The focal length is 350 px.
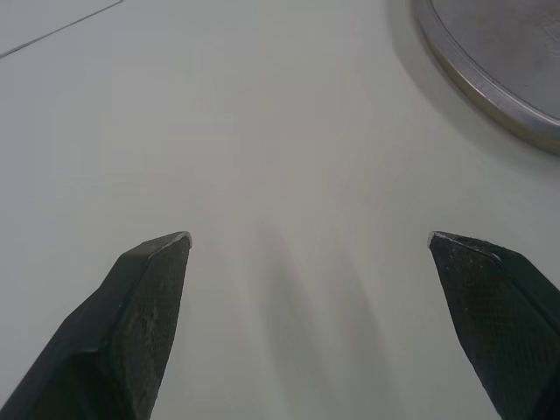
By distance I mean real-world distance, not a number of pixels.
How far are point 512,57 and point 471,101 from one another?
0.105 feet

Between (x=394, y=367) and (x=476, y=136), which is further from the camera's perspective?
(x=476, y=136)

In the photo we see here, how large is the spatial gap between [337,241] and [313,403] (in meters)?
0.068

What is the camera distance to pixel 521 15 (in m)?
0.182

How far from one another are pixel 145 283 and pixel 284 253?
3.90 inches

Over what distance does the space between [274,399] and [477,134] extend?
15.3 centimetres

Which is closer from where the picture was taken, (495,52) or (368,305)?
(368,305)

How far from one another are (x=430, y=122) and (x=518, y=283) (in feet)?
0.409

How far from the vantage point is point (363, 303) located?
0.148 m

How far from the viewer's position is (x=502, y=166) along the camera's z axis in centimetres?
15.7

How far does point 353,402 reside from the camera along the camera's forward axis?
0.135 meters

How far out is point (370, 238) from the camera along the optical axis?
0.516ft

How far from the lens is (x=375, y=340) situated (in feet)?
0.465

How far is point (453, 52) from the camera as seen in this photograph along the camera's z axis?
185mm

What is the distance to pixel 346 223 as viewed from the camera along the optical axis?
0.162 m

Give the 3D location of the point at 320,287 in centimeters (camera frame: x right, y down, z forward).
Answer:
(1.5, 3.4, 15.4)

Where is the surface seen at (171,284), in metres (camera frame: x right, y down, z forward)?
(-0.028, 0.018, 0.084)

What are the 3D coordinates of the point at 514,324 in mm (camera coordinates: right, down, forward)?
(44, 22, 65)

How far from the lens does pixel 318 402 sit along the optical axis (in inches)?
5.43

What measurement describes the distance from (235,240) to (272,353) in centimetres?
5.5

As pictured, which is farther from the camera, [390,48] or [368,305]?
[390,48]
